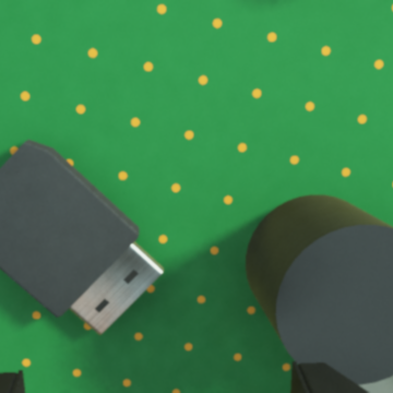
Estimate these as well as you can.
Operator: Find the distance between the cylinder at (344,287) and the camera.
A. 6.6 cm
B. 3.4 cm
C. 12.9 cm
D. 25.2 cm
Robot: C
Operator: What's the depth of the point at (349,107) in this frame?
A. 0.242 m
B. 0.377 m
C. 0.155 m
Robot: C
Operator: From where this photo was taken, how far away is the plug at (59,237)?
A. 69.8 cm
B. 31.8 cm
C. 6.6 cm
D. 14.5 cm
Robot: D
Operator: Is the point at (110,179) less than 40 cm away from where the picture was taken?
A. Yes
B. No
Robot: A
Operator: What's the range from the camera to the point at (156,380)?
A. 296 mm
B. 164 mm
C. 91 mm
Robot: B
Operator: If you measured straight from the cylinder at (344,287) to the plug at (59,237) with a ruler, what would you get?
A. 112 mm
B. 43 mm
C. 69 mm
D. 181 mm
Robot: C
